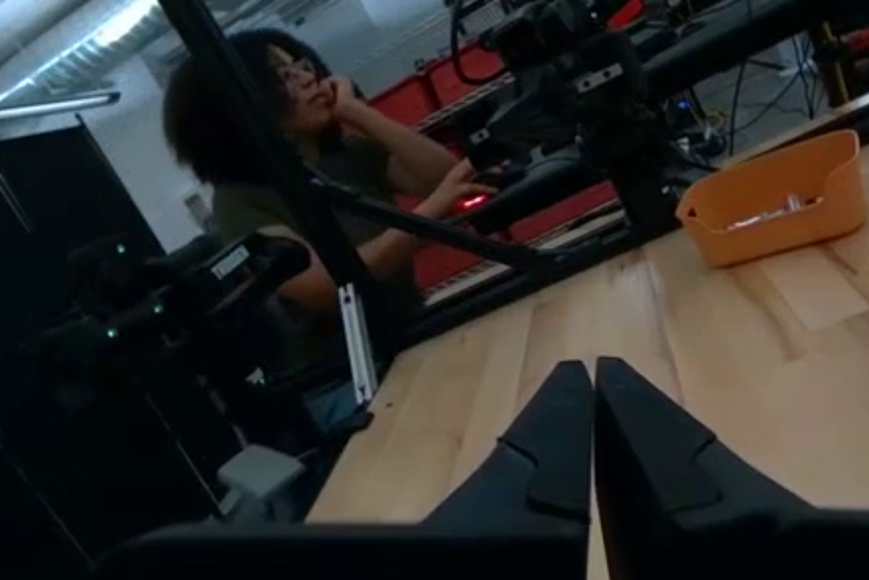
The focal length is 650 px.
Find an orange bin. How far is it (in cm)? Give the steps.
Position in the image: (759, 225)
Edge pixels: (687, 229), (859, 177)
Size in the image = sqrt((859 - 687)^2 + (229 - 177)^2) = 180 px
True size ≈ 14.1 cm
Distance from the camera = focal length * true size / size in the image = 650 * 14.1 / 180 = 50.9 cm
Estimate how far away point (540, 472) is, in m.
0.07
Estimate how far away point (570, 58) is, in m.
0.56
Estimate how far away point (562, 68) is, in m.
0.56
